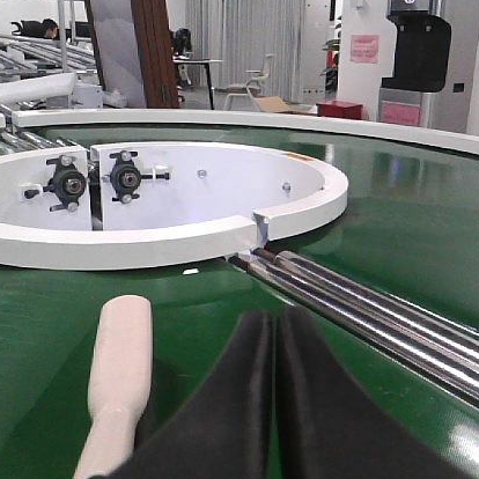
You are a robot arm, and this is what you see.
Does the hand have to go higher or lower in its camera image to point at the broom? Down
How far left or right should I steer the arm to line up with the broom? 9.1 cm to the left
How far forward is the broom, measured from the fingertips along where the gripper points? 18.8 cm
